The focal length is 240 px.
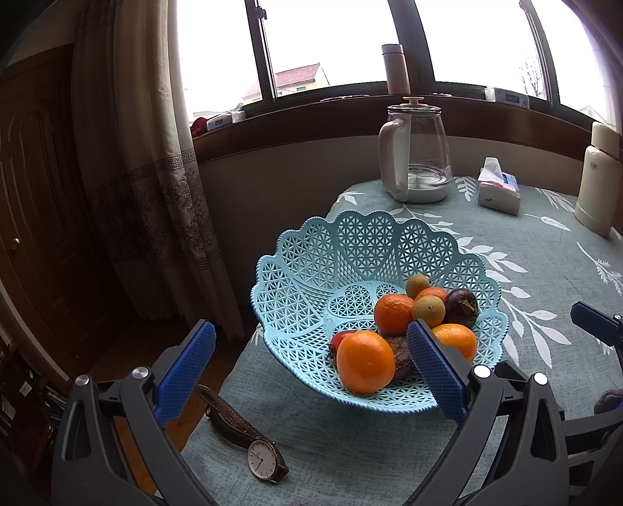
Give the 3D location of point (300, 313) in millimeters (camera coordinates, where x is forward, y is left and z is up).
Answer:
(211, 8, -52)

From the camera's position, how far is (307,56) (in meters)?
0.644

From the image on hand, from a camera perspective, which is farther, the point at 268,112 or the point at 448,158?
the point at 268,112

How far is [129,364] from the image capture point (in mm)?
999

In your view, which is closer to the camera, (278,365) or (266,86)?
(278,365)

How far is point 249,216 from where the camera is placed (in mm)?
883

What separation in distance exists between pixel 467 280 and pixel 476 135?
1.788 feet

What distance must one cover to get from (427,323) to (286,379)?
0.388 feet

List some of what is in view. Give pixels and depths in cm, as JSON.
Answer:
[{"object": "small yellow-green fruit", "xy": [429, 311], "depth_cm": 15.5}, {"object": "light blue lattice basket", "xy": [335, 253], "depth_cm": 26.1}, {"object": "wristwatch", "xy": [249, 440], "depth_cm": 13.0}, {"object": "dark wrinkled fruit", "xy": [461, 308], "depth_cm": 15.5}, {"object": "curtain", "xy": [148, 175], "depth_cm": 75.9}]

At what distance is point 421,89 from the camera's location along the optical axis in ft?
1.884

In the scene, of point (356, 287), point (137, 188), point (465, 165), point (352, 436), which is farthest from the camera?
point (137, 188)

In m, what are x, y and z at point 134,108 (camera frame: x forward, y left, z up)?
(0.619, 0.683, 0.575)

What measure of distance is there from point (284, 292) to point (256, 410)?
0.345 feet

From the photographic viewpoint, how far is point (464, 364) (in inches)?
2.74

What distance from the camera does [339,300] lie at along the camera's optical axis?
234 millimetres

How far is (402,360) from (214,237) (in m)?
0.876

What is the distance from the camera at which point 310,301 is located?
0.225m

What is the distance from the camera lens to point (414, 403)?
0.113 meters
